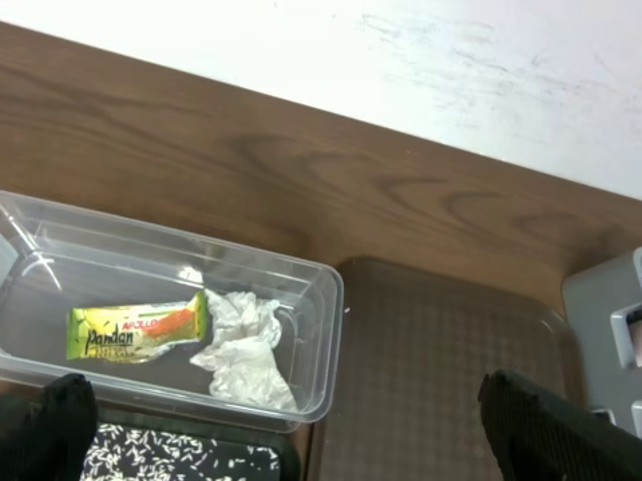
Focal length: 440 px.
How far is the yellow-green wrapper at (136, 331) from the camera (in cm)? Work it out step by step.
True size ≈ 12.8 cm
Edges: (67, 341), (206, 321)
Apparent size = √((206 - 67)² + (341 - 321)²) = 140 px
Distance from the camera = focal length · true size / apparent size = 440 · 12.8 / 140 = 40.2 cm
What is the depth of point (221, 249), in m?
0.390
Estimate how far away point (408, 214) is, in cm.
56.7
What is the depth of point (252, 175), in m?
0.549
